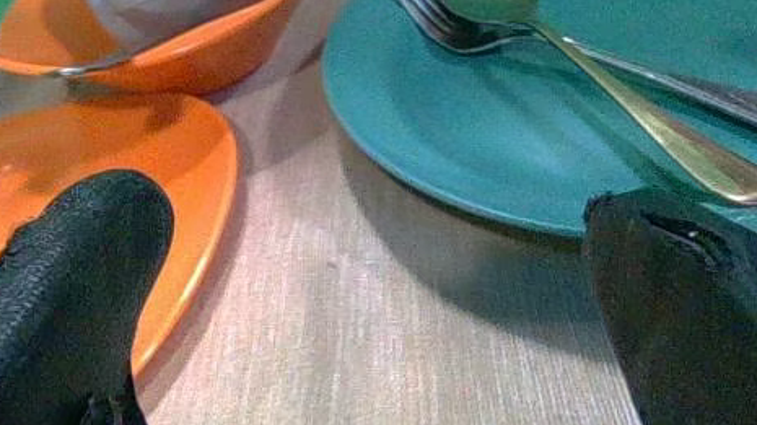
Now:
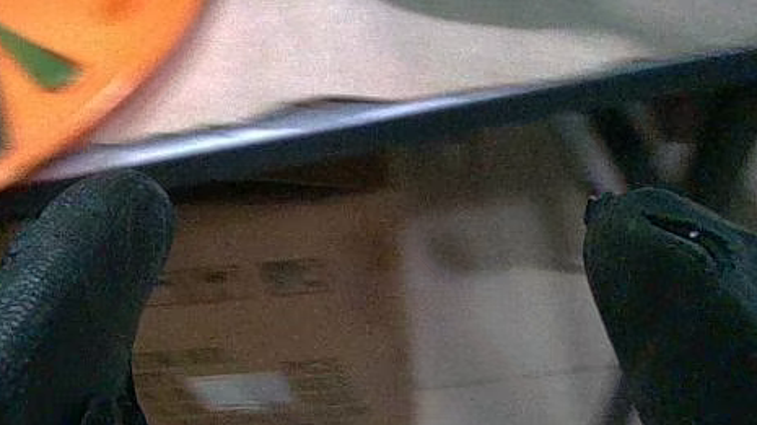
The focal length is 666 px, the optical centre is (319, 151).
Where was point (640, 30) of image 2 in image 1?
out of view
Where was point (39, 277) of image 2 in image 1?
on the gripper
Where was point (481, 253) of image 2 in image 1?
out of view
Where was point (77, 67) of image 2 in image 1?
hidden
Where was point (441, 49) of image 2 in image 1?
[497, 389]
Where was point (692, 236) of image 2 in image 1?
on the gripper
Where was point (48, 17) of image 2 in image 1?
hidden
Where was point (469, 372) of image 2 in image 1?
out of view
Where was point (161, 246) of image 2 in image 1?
on the gripper
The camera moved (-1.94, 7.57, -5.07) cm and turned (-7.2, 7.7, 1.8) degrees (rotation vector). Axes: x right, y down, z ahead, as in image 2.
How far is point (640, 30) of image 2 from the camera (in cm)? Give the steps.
In image 1: out of view, so can't triangulate
Depth by eye ≈ 22.6 cm
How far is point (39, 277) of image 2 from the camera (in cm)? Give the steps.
In image 1: it moves with the camera, so can't triangulate
Depth by eye ≈ 6.7 cm
